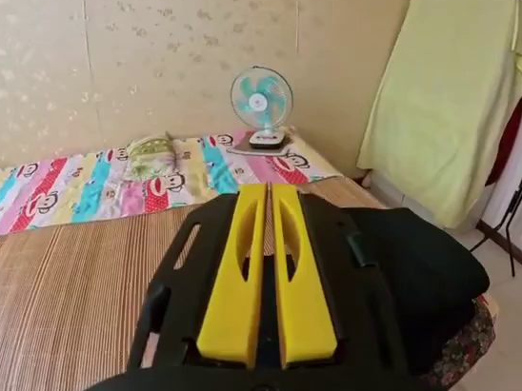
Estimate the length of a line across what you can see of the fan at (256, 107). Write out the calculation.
True size ≈ 33.1 cm
Edge pixels: (233, 107), (291, 107)
Size in pixels = 291 - 233 = 58 px
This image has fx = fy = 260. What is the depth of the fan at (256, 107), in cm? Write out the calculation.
Depth = focal length × true size / size in pixels = 260 × 33.1 / 58 = 148.4 cm
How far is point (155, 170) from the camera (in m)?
1.310
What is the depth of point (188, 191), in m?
1.162
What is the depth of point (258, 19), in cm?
146.1
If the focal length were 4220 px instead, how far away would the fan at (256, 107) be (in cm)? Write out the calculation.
Depth = focal length × true size / size in pixels = 4220 × 33.1 / 58 = 2408.3 cm
